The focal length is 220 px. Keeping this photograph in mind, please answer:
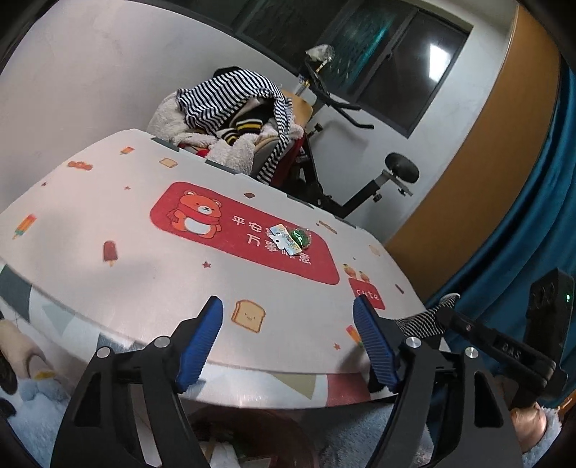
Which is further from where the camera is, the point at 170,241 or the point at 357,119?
the point at 357,119

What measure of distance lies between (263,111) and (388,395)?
0.980 meters

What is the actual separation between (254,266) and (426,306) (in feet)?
2.459

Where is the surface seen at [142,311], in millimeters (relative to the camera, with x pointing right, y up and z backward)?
(-157, -78, -195)

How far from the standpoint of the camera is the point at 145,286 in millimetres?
219

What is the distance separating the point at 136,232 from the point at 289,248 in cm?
27.8

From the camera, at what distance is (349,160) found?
1.364m

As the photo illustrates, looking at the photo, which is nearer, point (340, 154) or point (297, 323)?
point (297, 323)

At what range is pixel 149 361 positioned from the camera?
60 millimetres

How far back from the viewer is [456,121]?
915 millimetres

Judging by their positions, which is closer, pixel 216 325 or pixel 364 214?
pixel 216 325

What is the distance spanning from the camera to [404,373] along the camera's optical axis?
62 millimetres

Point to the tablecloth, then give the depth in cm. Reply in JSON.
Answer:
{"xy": [125, 252], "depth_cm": 23.3}

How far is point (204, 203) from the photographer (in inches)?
16.07

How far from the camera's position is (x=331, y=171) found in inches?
56.81

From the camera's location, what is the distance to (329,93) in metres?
1.135

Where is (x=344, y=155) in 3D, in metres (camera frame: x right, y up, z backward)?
(0.387, 0.562, -1.372)

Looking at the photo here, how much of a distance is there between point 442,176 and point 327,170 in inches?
35.47
